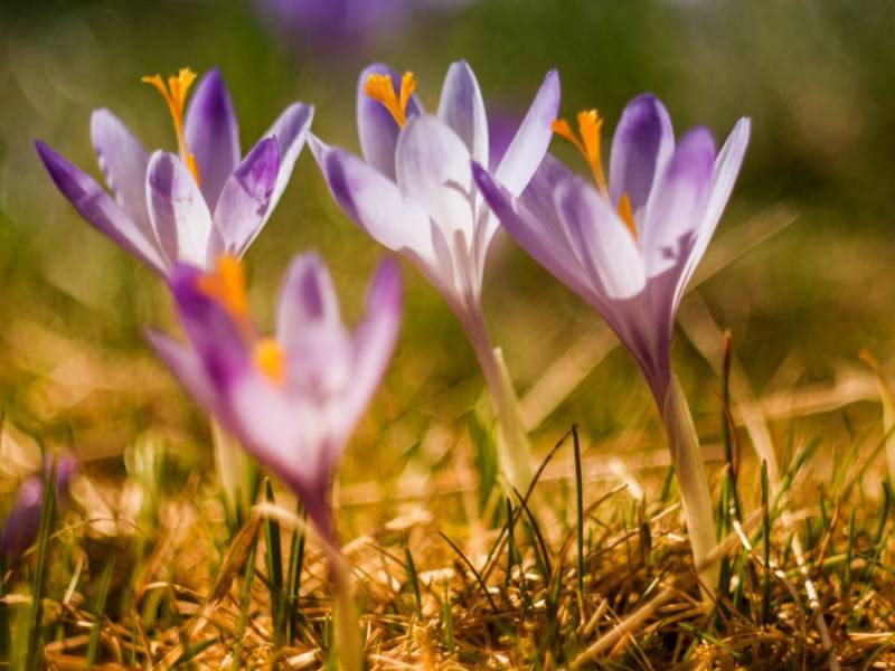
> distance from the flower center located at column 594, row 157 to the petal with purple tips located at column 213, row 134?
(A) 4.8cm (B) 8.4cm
B
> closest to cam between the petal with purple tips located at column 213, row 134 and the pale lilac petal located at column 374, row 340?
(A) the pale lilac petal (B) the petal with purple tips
A
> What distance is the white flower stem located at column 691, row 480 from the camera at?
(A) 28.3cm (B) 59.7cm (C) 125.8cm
A
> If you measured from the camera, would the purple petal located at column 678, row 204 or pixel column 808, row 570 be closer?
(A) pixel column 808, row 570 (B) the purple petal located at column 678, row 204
B
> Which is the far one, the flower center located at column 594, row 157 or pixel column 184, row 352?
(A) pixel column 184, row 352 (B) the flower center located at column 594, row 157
B
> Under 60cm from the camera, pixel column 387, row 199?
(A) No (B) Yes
B
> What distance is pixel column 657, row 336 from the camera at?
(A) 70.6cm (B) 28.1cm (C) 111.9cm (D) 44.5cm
B
